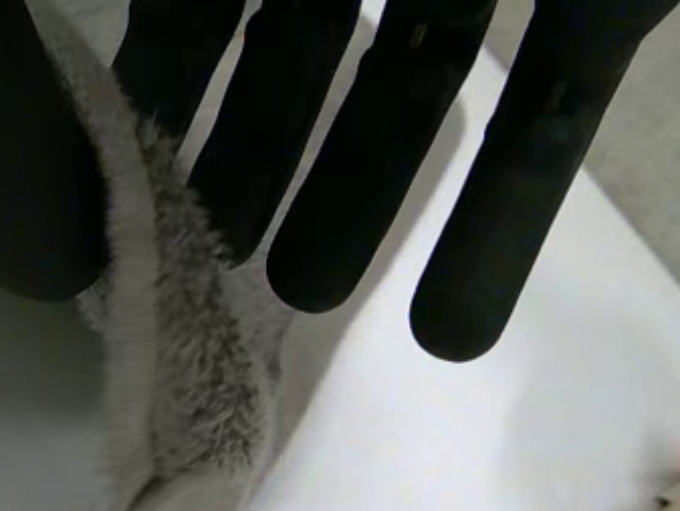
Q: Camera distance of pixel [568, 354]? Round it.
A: Approximately 36 centimetres.
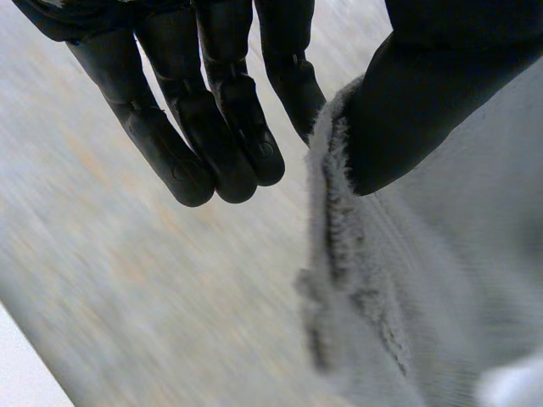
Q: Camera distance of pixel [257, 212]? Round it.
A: Approximately 50 centimetres.
